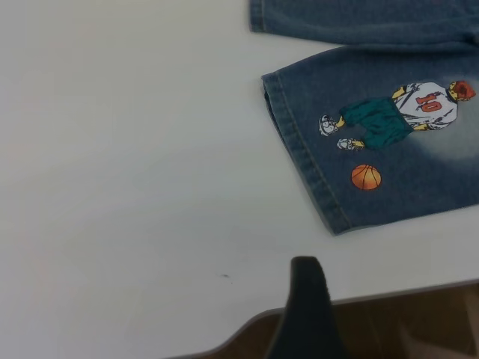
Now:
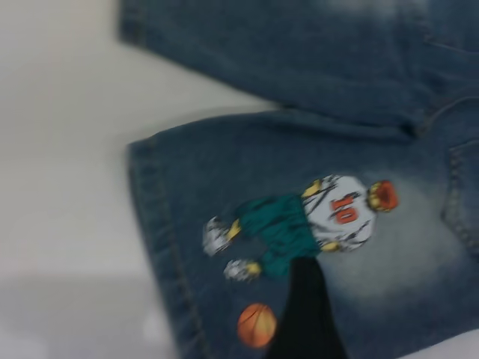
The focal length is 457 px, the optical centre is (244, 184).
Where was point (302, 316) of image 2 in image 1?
on the gripper
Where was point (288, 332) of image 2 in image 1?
on the gripper
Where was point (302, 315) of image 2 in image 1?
on the gripper
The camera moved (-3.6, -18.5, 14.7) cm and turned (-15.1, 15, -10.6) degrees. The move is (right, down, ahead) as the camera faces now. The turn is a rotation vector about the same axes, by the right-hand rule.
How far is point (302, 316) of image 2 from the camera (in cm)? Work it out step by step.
In image 1: it moves with the camera, so can't triangulate
Estimated depth ≈ 9.5 cm
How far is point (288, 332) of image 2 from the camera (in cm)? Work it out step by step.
In image 1: it moves with the camera, so can't triangulate
Estimated depth ≈ 9.1 cm
